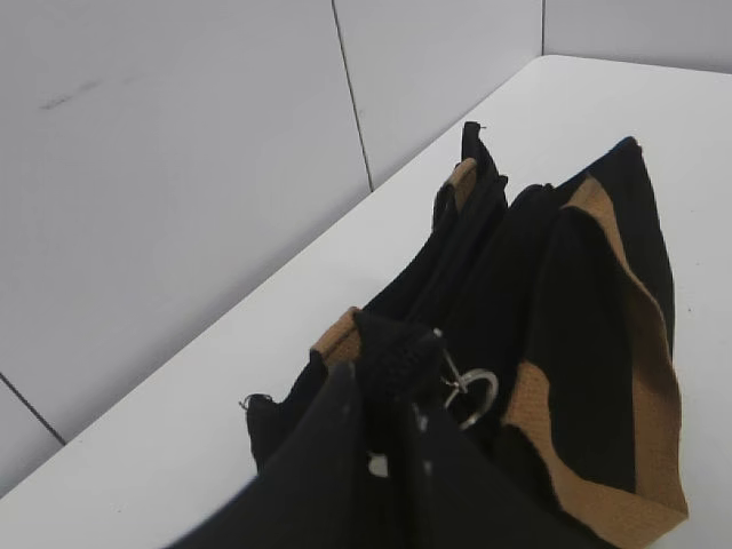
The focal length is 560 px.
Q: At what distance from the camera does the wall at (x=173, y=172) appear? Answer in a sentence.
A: From the lens, the wall at (x=173, y=172) is about 448 millimetres away.
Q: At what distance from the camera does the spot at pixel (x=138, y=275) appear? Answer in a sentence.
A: From the lens, the spot at pixel (x=138, y=275) is about 455 millimetres away.
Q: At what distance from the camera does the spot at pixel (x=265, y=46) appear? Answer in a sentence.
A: From the lens, the spot at pixel (x=265, y=46) is about 475 millimetres away.
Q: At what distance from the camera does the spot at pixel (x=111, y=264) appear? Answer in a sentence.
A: From the lens, the spot at pixel (x=111, y=264) is about 434 millimetres away.
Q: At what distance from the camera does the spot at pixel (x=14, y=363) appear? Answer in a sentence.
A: From the lens, the spot at pixel (x=14, y=363) is about 404 millimetres away.
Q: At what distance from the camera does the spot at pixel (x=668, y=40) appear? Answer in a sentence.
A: From the lens, the spot at pixel (x=668, y=40) is about 710 millimetres away.
